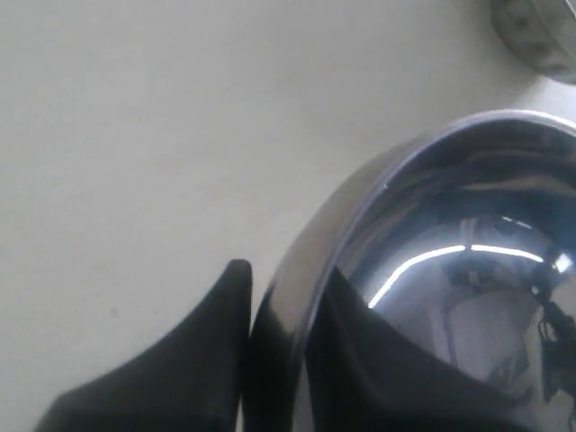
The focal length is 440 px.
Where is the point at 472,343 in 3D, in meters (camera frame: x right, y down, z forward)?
(0.063, 0.050, 0.151)

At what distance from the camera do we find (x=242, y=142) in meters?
0.220

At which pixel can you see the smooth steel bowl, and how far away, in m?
[432,271], 0.155 m

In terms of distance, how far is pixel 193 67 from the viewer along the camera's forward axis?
0.722 feet

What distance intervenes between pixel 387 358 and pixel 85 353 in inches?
6.00

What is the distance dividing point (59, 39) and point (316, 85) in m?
0.125

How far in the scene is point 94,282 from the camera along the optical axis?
0.615ft

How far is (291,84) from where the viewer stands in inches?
9.22

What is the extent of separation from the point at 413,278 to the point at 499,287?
0.033 m

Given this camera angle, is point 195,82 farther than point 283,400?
Yes

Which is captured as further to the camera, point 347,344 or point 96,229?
point 96,229

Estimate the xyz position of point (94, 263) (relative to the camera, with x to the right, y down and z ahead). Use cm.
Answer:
(-8.1, 2.8, 18.9)

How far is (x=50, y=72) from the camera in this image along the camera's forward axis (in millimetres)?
200

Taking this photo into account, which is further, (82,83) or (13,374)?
(82,83)

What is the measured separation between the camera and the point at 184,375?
64 mm

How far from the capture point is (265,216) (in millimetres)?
216

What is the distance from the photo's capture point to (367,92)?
24.8cm

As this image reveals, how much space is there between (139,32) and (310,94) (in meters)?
0.090
